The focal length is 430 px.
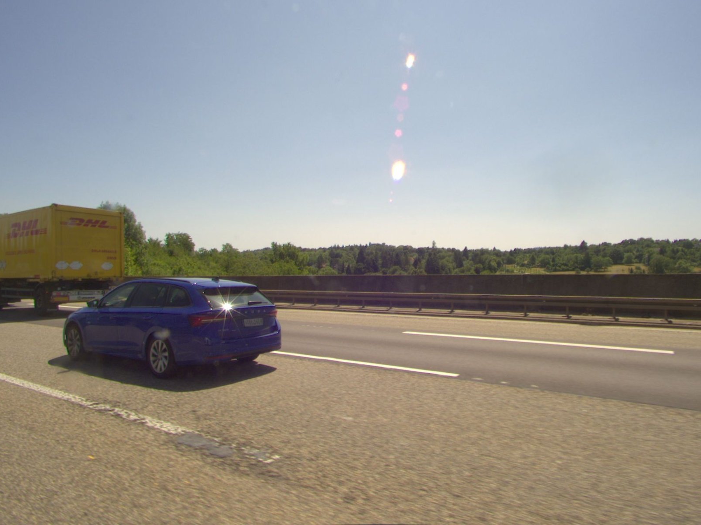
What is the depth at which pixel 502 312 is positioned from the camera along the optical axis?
15103 millimetres

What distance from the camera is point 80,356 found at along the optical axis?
7.98 metres

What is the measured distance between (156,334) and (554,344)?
8.04 m

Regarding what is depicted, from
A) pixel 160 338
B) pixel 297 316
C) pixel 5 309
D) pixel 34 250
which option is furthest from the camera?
pixel 5 309

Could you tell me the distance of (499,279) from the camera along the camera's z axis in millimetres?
15592

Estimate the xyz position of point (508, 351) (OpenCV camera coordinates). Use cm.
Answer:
(312, 169, 827)

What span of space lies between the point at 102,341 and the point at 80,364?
0.75 meters

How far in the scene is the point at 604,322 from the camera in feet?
40.0

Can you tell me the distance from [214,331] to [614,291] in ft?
42.0

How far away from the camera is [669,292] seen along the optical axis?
1254 centimetres

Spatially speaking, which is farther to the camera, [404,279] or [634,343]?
[404,279]

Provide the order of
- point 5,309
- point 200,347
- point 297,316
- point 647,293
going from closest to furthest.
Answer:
point 200,347, point 647,293, point 297,316, point 5,309

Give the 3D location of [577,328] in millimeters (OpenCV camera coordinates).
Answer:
(6417, 1792, 11714)

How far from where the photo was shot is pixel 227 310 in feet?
20.0

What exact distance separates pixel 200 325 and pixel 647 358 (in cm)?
767

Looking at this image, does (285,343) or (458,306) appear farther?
(458,306)

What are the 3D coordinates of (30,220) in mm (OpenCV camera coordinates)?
(-12552, -1575, 17812)

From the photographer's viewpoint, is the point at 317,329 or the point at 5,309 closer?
the point at 317,329

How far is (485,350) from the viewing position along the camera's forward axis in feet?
27.8

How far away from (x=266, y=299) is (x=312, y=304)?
44.4 feet

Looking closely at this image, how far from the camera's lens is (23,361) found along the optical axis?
26.6 feet

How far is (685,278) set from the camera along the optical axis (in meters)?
12.3

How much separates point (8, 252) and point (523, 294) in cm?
2105
